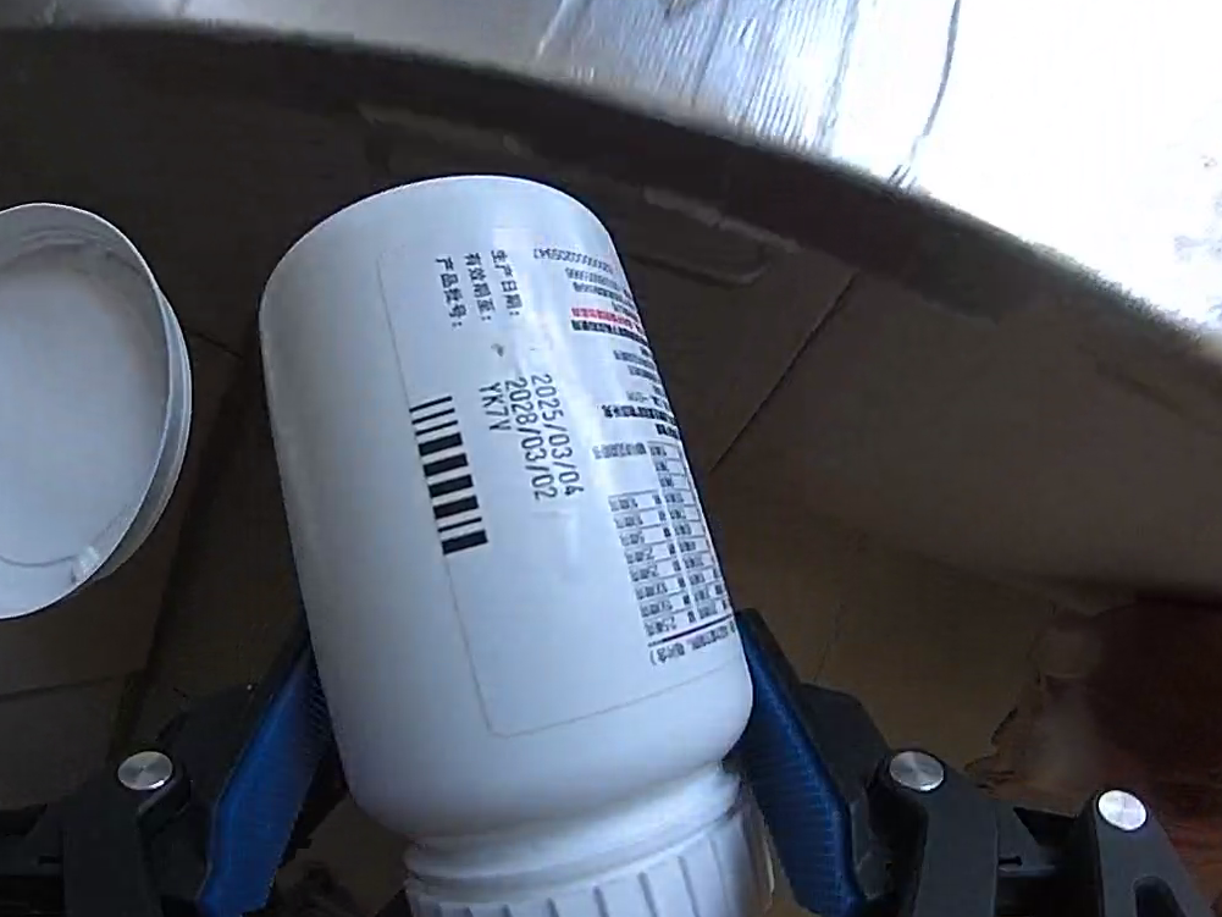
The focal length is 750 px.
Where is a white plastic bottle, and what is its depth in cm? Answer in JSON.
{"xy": [526, 644], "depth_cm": 7.7}
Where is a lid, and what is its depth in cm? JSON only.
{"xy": [25, 457], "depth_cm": 14.1}
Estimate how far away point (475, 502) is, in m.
0.081
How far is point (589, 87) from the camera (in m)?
0.119
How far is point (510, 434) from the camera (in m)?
0.084
